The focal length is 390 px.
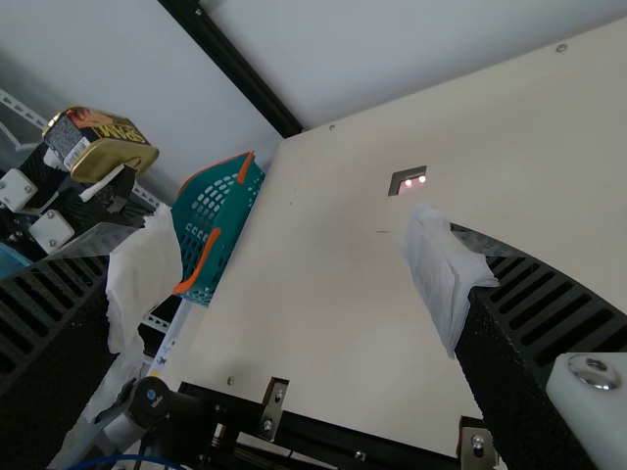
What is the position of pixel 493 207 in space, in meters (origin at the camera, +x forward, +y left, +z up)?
(0.504, -0.236, 0.036)

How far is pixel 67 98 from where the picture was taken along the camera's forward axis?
1166 millimetres

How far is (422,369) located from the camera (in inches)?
17.49

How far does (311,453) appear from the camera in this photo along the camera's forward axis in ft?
1.578

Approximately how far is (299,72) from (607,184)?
24.23 inches

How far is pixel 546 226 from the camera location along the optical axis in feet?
1.468

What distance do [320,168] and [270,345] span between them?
371 mm

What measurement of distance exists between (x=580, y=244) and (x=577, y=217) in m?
0.035

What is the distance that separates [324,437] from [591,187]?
0.437m

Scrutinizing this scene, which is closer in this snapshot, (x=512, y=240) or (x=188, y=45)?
(x=512, y=240)

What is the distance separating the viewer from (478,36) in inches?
25.63

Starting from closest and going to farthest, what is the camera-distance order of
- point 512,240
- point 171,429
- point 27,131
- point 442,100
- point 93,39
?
point 512,240
point 171,429
point 442,100
point 93,39
point 27,131

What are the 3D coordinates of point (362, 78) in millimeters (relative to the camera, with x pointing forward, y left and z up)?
(790, -100, 321)

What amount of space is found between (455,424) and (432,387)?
0.044 m

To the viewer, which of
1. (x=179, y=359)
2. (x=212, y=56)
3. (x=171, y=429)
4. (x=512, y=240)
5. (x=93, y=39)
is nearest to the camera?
(x=512, y=240)

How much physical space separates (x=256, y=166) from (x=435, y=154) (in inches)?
17.57

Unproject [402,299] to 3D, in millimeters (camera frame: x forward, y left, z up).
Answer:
(512, -117, -86)

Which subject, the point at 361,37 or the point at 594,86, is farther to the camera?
the point at 361,37

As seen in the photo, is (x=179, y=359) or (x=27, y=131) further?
(x=27, y=131)

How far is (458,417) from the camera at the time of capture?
1.297 feet

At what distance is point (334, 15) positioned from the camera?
0.699m

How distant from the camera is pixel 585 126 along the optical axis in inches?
19.02

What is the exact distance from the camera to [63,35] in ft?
3.105
